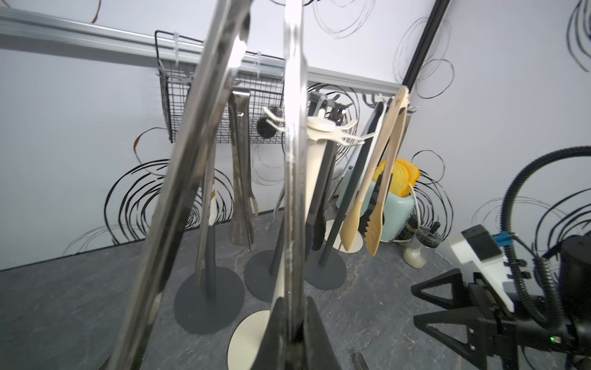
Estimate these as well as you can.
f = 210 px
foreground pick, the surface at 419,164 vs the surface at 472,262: the surface at 472,262
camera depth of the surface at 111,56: 0.363 m
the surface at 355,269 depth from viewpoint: 0.586 m
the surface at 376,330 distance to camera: 0.461 m
